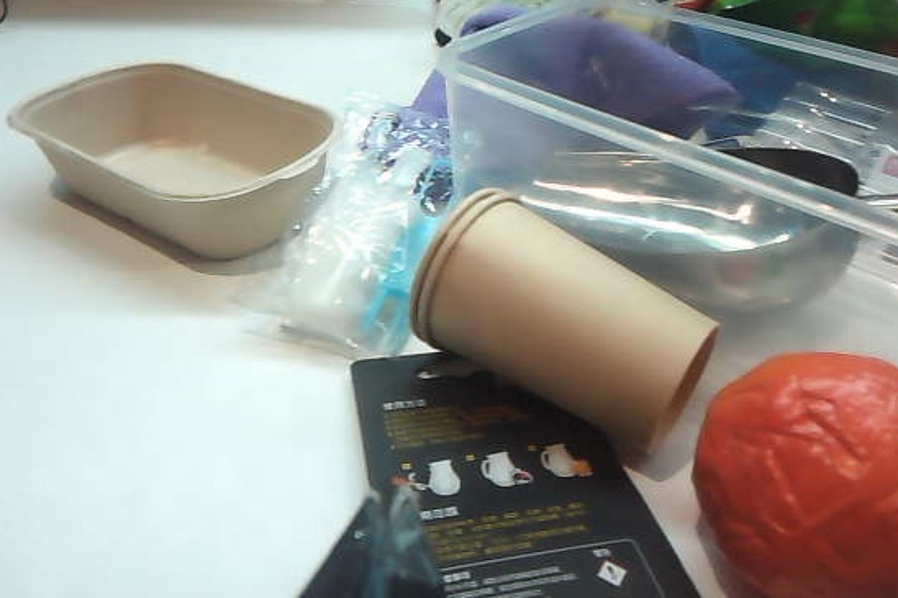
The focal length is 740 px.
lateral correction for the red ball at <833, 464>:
Right.
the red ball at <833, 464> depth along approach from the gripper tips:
0.08 m.
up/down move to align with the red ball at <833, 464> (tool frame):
Down: 0.07 m.
